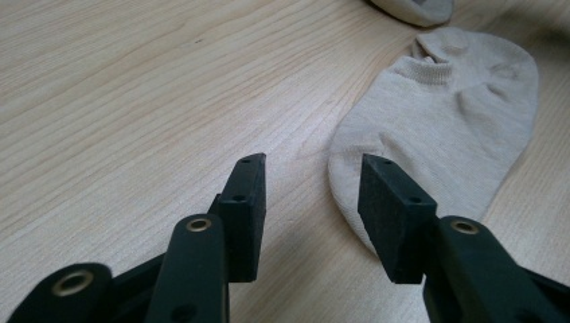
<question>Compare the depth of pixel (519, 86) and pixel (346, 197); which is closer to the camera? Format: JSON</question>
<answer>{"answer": "pixel (346, 197)"}</answer>
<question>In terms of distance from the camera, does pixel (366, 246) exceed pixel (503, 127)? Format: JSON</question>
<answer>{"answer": false}</answer>
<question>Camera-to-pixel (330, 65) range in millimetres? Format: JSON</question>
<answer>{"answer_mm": 188}</answer>
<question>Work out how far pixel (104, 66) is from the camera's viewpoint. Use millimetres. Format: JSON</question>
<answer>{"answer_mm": 174}</answer>
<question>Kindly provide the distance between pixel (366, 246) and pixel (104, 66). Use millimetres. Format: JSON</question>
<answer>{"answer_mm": 179}</answer>
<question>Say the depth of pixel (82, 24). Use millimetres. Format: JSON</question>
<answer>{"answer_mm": 193}</answer>
